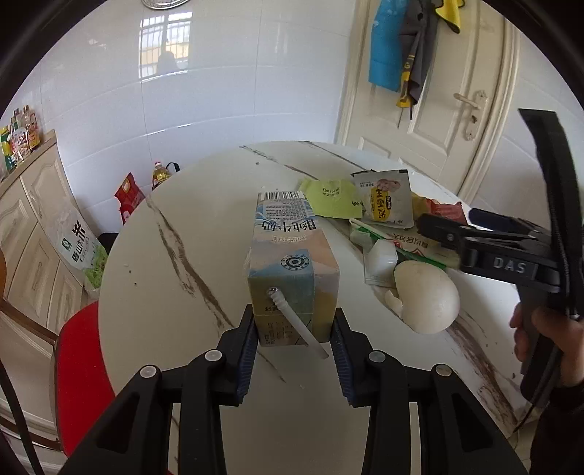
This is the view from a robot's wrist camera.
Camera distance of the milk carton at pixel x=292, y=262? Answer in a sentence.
The milk carton at pixel x=292, y=262 appears at a camera distance of 3.9 in.
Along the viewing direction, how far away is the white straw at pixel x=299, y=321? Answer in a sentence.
The camera depth at the white straw at pixel x=299, y=321 is 4.0 in.
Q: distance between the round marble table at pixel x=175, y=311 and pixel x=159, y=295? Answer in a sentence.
Taking depth into account, the round marble table at pixel x=175, y=311 and pixel x=159, y=295 are 1.1 in apart.
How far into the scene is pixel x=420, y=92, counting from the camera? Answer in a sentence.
Pixel x=420, y=92 has a depth from the camera of 31.4 in.
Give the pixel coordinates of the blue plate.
The camera can't see the blue plate from here.
